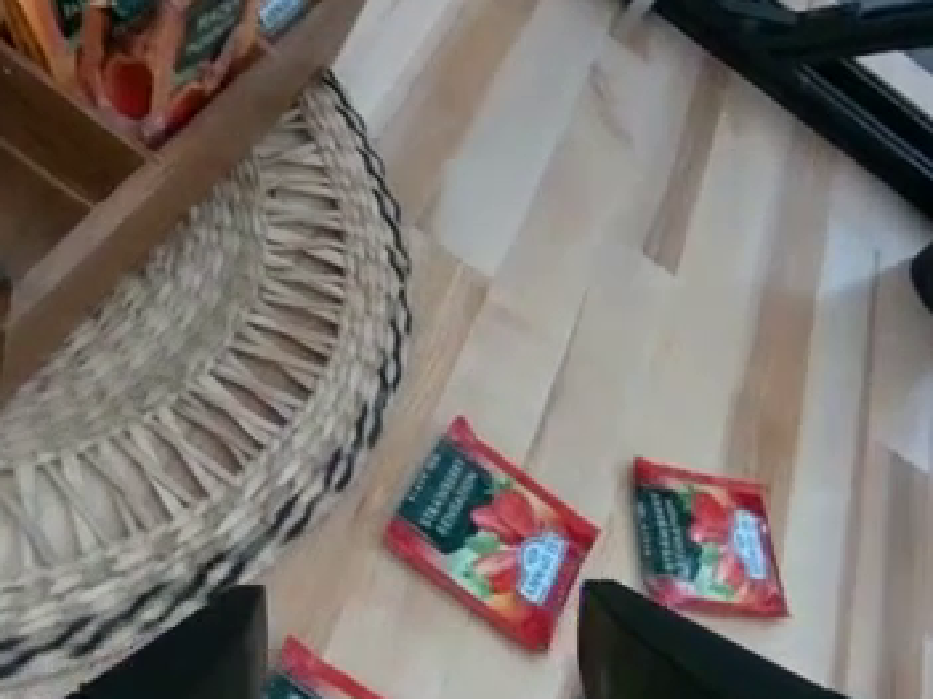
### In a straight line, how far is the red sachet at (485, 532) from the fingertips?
220 mm

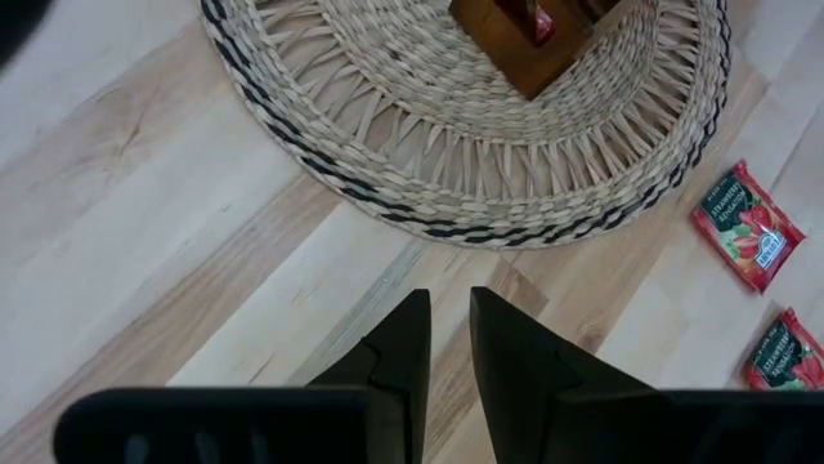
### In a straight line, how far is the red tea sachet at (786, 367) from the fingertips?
302 mm

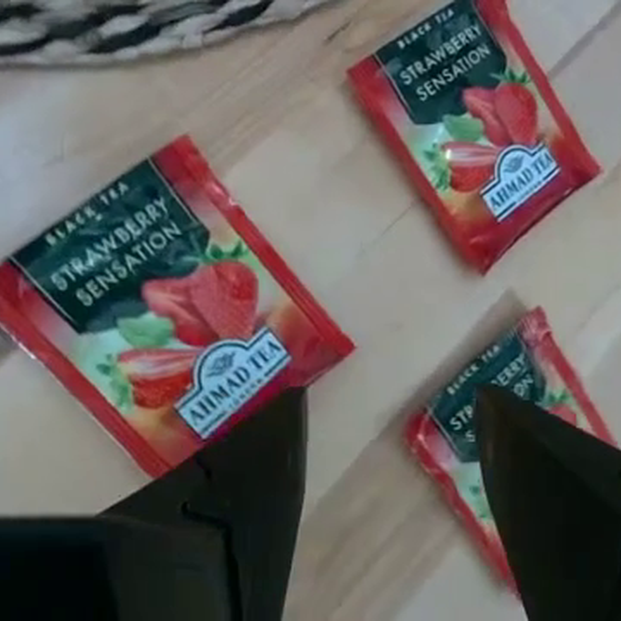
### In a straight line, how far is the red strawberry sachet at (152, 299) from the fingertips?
74 mm

